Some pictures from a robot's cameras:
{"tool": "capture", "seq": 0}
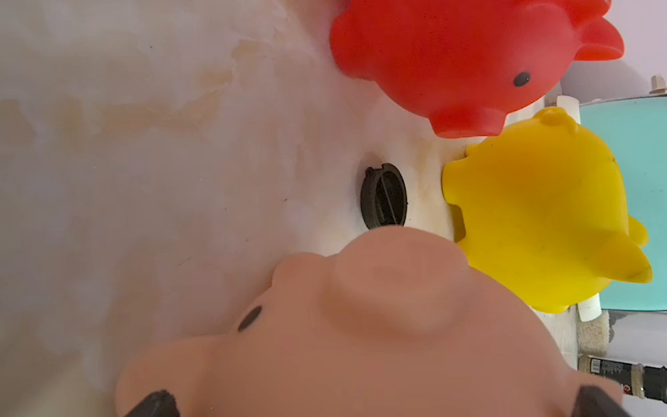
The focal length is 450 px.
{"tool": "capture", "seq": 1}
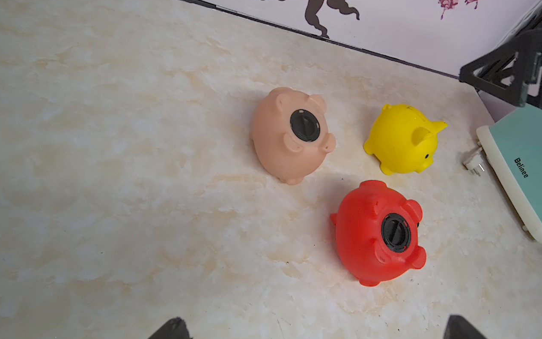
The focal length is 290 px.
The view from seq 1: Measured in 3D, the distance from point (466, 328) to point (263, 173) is 35.6 cm.
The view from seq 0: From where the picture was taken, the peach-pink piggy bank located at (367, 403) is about 8.9 cm away.
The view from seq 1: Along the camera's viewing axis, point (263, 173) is 42.6 cm out.
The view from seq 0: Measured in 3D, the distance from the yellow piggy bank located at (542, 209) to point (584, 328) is 46.1 cm.
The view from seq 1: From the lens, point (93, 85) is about 42.7 cm away.
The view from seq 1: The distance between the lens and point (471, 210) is 50.7 cm.
